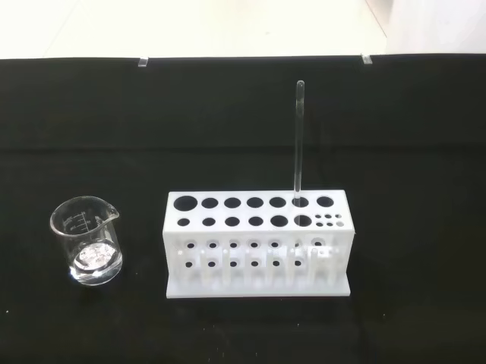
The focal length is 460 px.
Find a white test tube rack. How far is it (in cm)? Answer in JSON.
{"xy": [258, 243], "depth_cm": 57.4}
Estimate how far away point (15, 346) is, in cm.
53.7
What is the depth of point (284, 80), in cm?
98.4
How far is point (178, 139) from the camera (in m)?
0.83
